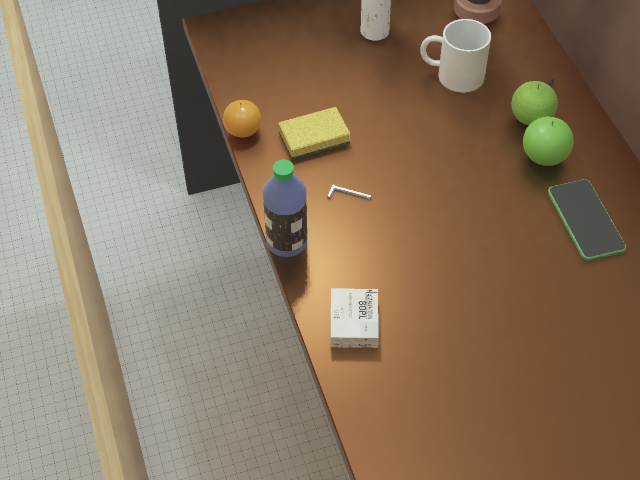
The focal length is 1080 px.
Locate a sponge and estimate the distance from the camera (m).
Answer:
(314, 133), 1.815 m

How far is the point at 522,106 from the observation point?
1.816 metres

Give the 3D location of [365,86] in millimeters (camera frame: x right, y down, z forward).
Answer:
(81, -274, 1921)

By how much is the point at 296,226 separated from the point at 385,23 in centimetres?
51.9

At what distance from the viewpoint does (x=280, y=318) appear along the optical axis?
2.575 metres

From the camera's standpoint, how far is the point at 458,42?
192.2 cm

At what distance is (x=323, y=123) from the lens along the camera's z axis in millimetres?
1829

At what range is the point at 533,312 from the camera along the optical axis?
1626mm

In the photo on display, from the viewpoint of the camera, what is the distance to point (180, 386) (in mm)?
2463

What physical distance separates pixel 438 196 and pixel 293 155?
252 mm

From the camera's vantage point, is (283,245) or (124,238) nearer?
(283,245)

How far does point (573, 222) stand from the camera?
1720 millimetres

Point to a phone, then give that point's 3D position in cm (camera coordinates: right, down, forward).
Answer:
[586,220], at (42.6, -3.1, 172.3)

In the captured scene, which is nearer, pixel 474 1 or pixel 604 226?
pixel 604 226

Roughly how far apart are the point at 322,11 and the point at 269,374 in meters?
0.871

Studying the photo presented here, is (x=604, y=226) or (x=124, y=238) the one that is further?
(x=124, y=238)

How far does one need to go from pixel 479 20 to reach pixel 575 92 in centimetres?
23.6

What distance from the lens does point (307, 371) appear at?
8.156 feet

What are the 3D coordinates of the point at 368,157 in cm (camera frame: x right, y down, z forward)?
(8.2, -13.9, 181.8)
